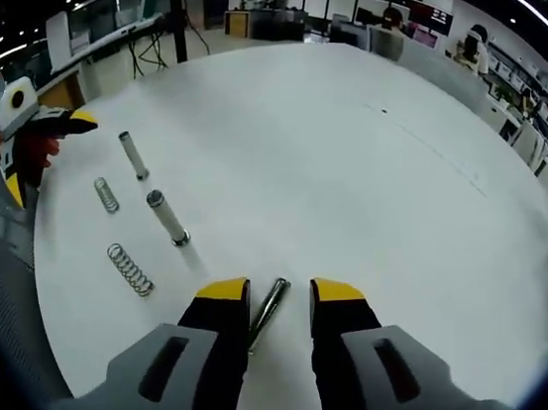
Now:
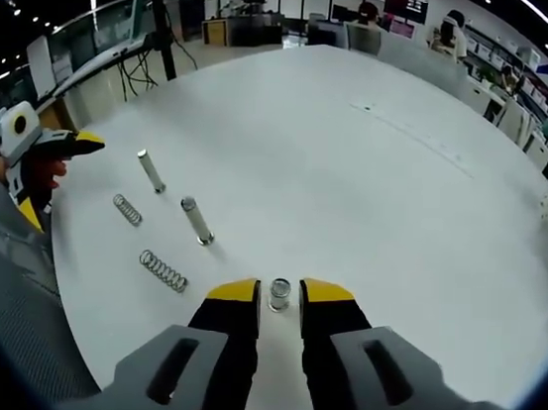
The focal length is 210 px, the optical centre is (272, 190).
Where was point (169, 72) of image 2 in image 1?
[180, 56]
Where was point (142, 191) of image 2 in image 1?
[124, 177]
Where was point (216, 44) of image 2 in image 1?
[236, 35]
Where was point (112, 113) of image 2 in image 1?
[119, 93]
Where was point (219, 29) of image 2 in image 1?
[241, 20]
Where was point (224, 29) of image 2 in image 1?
[246, 21]
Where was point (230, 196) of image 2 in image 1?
[215, 193]
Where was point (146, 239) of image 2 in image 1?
[119, 230]
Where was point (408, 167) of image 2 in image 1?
[422, 182]
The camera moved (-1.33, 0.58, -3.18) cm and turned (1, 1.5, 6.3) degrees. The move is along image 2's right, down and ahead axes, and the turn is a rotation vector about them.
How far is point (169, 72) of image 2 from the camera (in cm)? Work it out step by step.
Match in image 1: (180, 56)
Lens distortion: too large to triangulate
Depth by eye ≈ 58.1 cm
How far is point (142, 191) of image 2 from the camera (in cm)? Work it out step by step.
Match in image 1: (124, 177)
Lens distortion: too large to triangulate
Depth by eye ≈ 23.0 cm
